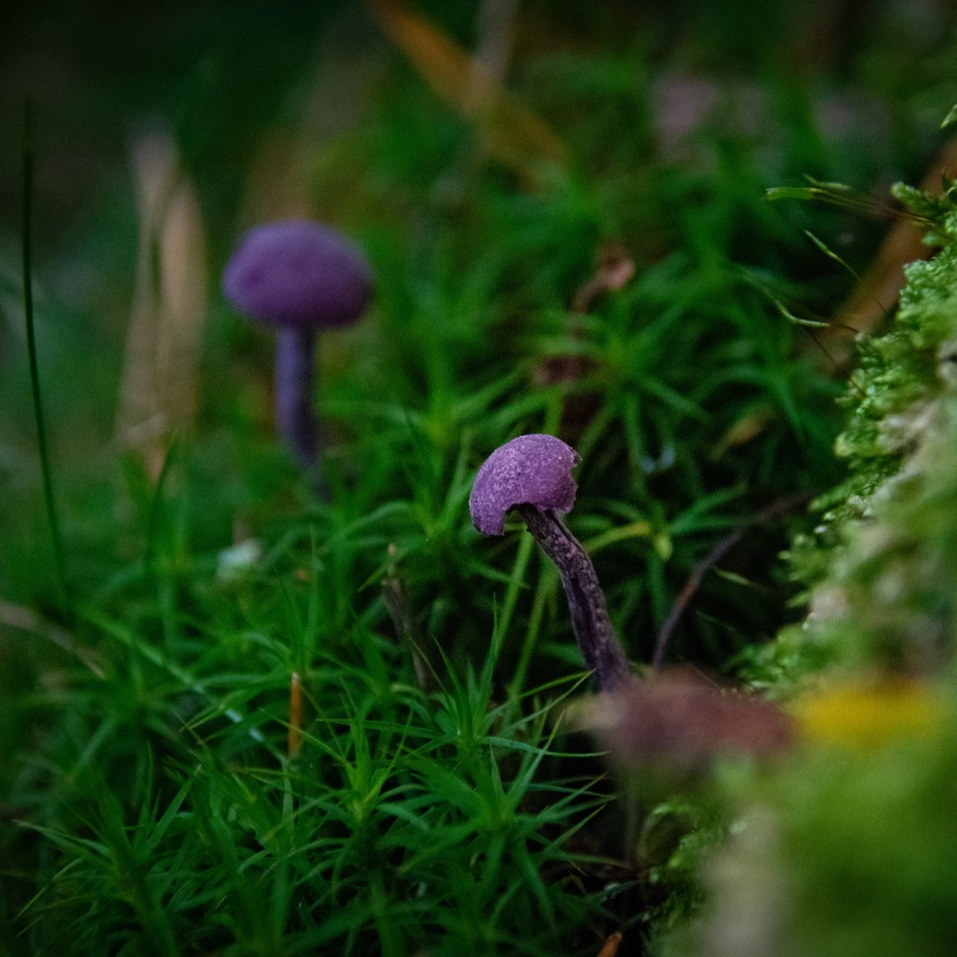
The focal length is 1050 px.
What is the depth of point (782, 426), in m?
0.205
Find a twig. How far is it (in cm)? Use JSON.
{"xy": [713, 562], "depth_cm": 19.0}
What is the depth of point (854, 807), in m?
0.105
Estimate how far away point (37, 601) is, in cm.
23.6
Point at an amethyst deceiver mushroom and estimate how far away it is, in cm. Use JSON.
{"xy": [540, 508], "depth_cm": 16.2}
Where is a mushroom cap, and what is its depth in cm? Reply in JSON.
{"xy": [298, 276], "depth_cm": 22.4}
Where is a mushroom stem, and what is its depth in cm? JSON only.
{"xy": [581, 598], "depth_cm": 16.7}
